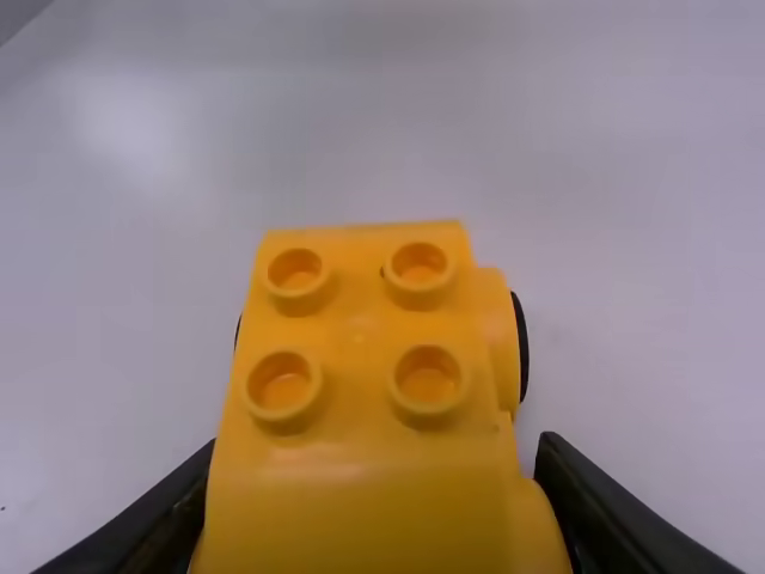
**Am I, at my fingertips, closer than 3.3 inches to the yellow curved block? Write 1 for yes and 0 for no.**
1

